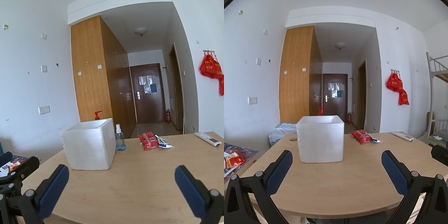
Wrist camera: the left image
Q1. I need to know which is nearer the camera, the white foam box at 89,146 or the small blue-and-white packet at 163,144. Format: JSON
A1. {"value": "white foam box"}

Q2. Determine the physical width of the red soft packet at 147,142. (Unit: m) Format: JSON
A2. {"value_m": 0.073}

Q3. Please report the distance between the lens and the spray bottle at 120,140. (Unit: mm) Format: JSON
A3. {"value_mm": 597}

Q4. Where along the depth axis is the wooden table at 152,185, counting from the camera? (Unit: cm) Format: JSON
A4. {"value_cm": 32.8}

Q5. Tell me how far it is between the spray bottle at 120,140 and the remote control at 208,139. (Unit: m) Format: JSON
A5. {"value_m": 0.432}

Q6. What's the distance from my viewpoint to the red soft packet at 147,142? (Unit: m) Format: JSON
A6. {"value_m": 0.566}

